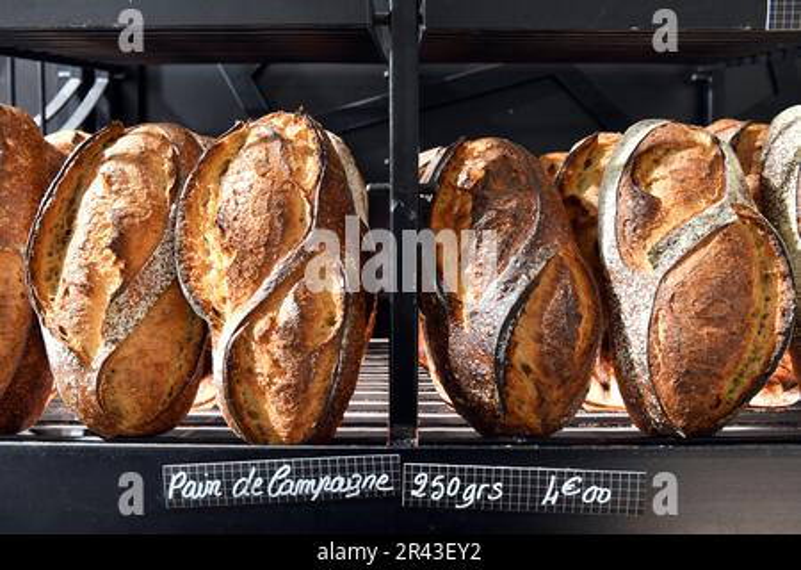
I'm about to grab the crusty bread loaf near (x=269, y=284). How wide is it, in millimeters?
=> around 121 mm
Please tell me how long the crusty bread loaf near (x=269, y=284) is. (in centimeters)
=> around 23.9 cm
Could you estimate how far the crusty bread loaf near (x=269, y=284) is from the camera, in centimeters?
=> around 92.1 cm
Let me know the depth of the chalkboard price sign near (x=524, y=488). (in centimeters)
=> around 90.9 cm
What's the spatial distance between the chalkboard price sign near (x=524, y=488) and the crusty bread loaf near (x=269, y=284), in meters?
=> around 0.235 m
